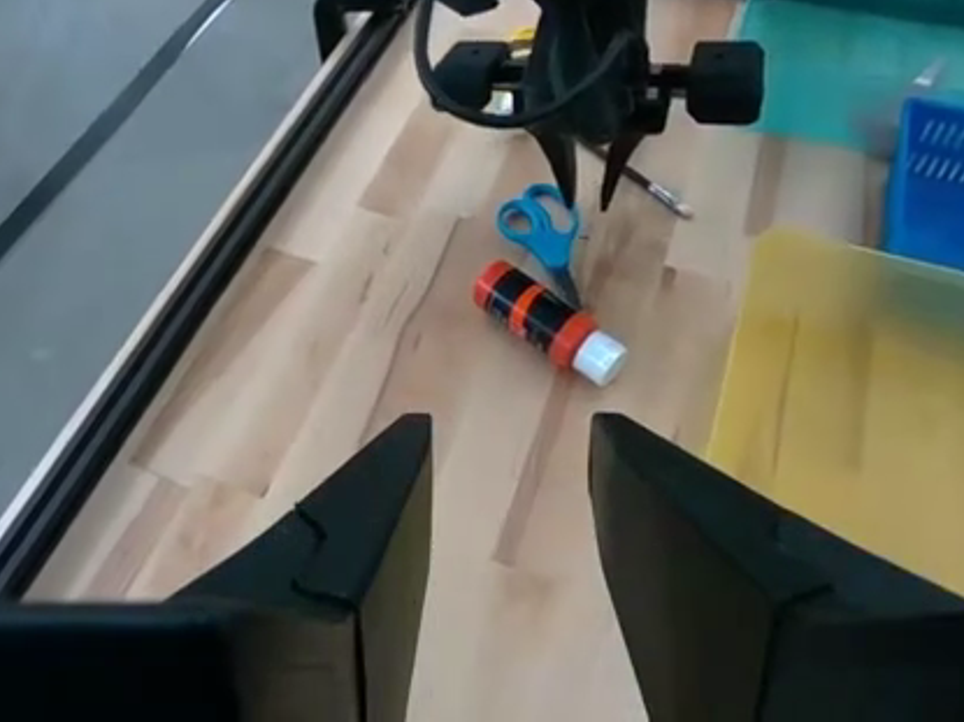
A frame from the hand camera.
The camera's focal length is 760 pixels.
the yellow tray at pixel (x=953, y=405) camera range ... 43 cm.
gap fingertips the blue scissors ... 43 cm.
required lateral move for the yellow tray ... Right.
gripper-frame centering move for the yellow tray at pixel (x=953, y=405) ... 28 cm right, then 14 cm down.
